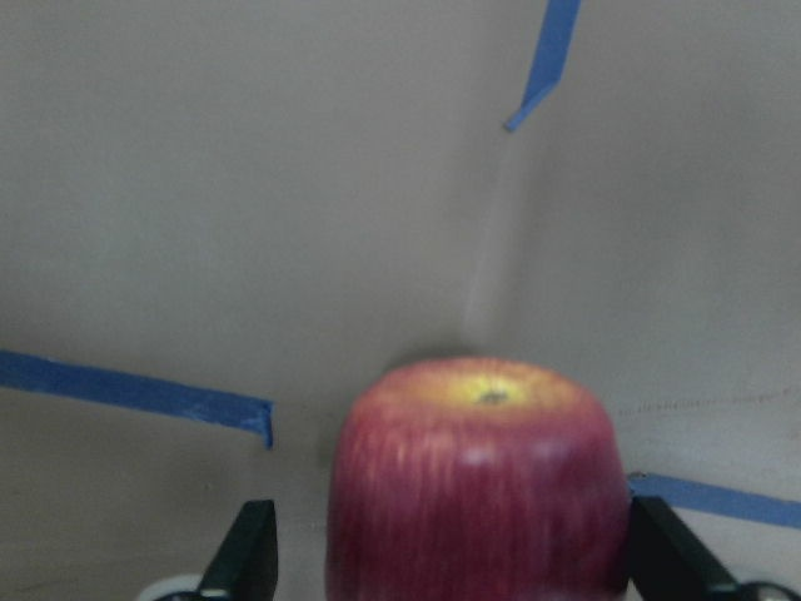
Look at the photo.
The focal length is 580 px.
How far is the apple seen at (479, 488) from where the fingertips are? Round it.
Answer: 3 centimetres
